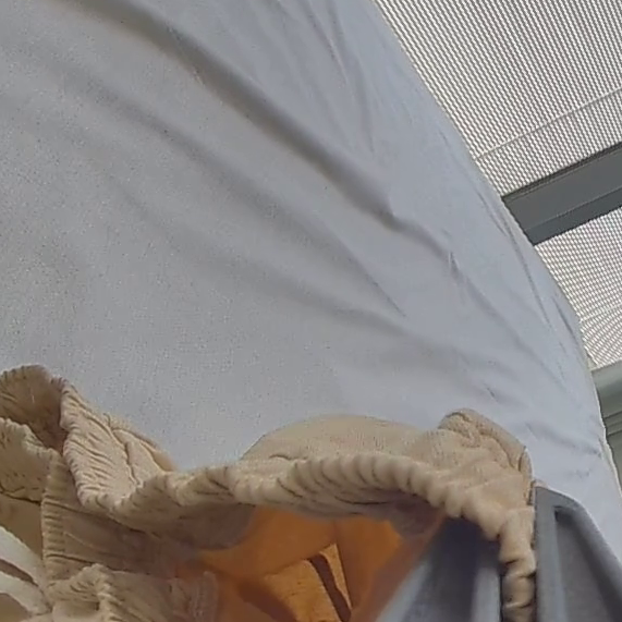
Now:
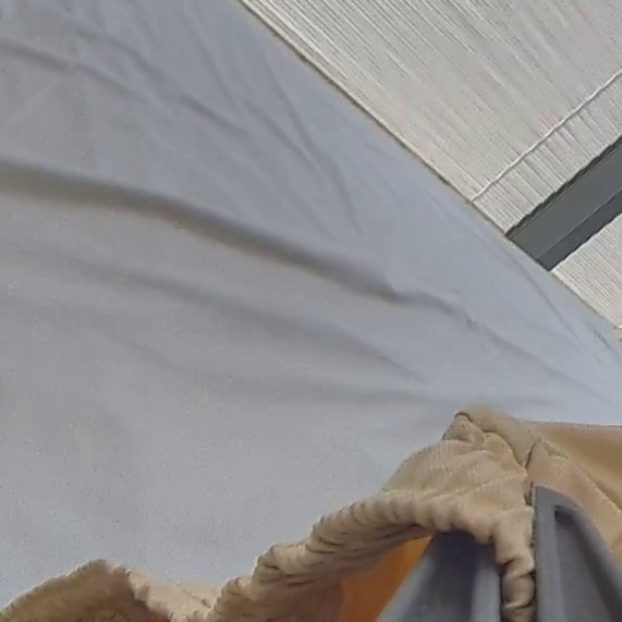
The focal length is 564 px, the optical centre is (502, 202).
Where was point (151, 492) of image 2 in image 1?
[96, 349]
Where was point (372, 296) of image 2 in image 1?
[362, 217]
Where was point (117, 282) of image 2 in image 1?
[114, 111]
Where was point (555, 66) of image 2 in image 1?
[582, 52]
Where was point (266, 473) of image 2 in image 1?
[224, 364]
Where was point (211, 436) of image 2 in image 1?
[175, 306]
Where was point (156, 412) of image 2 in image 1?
[122, 261]
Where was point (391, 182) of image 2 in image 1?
[398, 116]
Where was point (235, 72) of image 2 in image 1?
out of view
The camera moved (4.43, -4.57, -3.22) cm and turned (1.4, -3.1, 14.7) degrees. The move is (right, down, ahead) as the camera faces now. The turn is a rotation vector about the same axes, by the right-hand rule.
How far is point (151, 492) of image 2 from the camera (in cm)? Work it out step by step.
Match in image 1: (96, 349)
Lens distortion: too large to triangulate
Depth by eye ≈ 27.3 cm
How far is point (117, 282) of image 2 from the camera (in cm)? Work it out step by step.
Match in image 1: (114, 111)
Lens distortion: too large to triangulate
Depth by eye ≈ 35.3 cm
